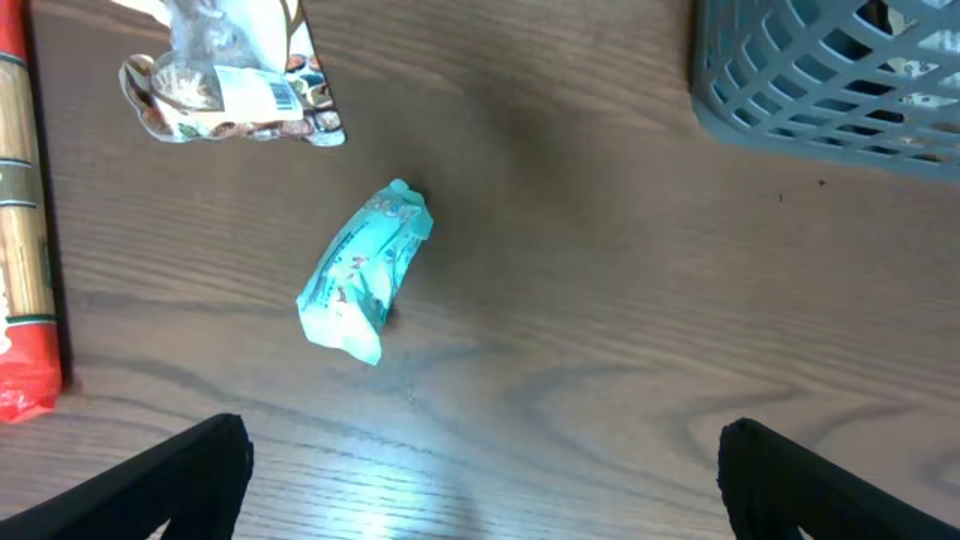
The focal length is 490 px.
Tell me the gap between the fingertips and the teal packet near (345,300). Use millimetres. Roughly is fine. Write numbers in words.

Two hundred six millimetres.

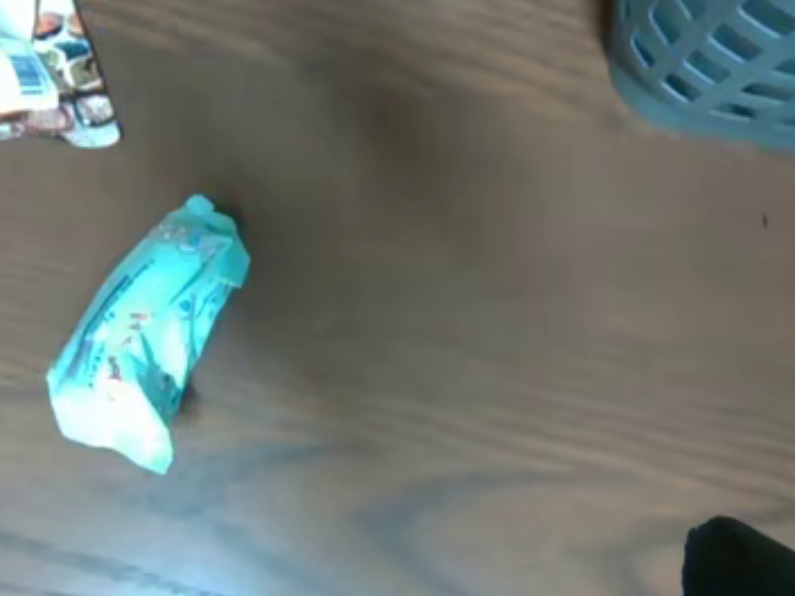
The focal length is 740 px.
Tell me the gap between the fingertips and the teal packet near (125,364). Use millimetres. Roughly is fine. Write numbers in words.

Two hundred ten millimetres.

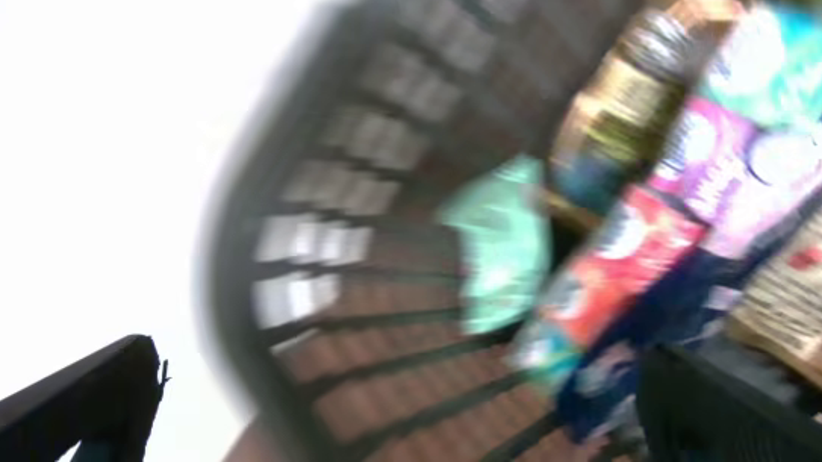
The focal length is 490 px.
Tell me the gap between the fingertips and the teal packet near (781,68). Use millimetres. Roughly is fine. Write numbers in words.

Two hundred forty-six millimetres.

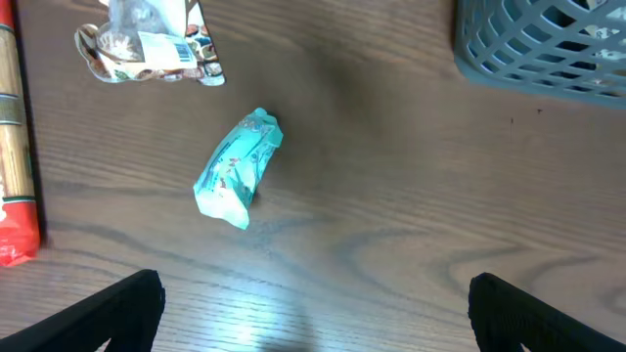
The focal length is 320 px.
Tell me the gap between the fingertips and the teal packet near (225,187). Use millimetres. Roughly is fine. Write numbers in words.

Two hundred five millimetres.

